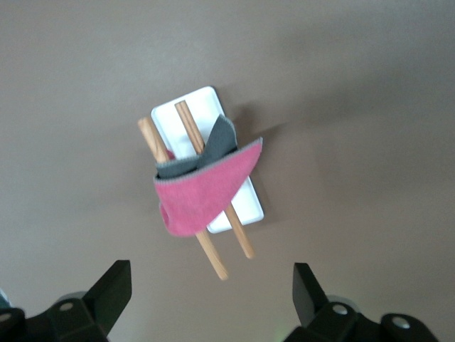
Give the along-axis distance from the fingertip plane to the cloth near x=196, y=187. A rough figure will do. Spell it out. sixteen centimetres
Am I to the right of the cloth near x=196, y=187, meaning I should slide left? yes
Measure how far the cloth near x=196, y=187 sits above or below the gripper's centerline in the wrist view. A rough figure will do. Spell it out. three centimetres up
